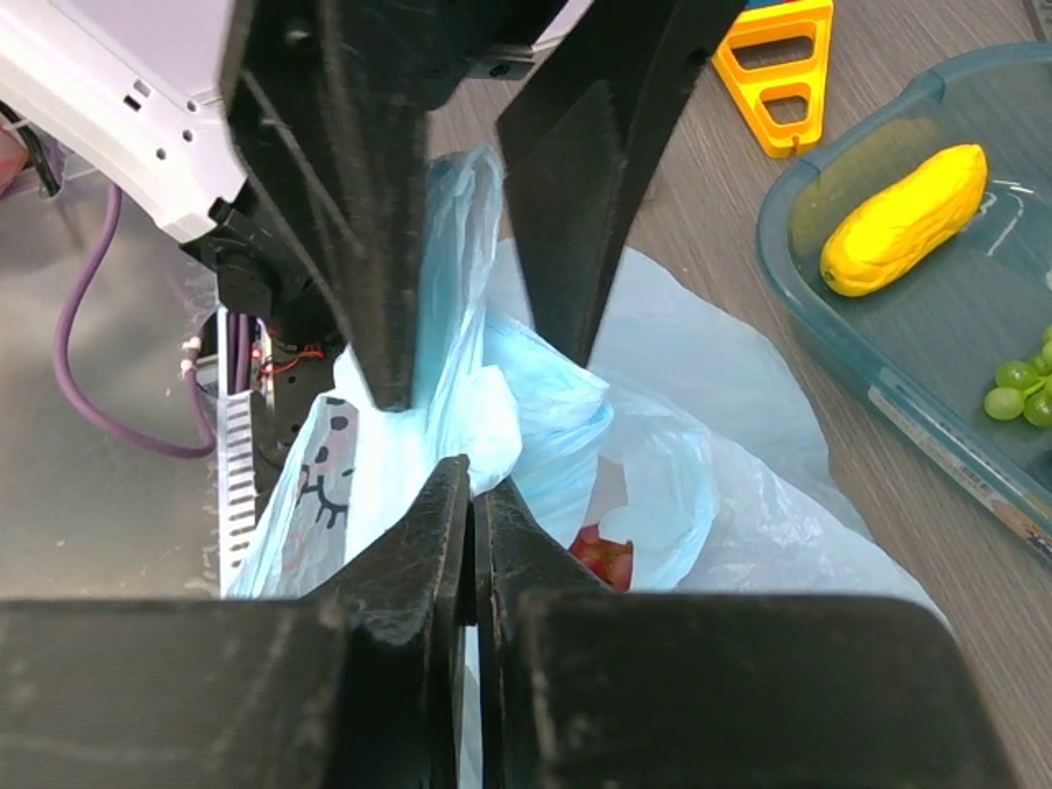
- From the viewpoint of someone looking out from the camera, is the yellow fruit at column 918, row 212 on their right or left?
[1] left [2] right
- 2
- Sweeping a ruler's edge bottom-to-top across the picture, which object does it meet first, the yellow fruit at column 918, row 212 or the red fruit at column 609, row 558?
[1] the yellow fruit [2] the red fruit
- 2
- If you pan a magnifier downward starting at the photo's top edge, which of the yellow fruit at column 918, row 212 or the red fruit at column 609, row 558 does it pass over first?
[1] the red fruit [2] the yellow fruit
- 2
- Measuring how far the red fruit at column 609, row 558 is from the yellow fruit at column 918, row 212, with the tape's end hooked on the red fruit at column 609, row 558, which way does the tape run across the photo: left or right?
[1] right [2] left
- 1
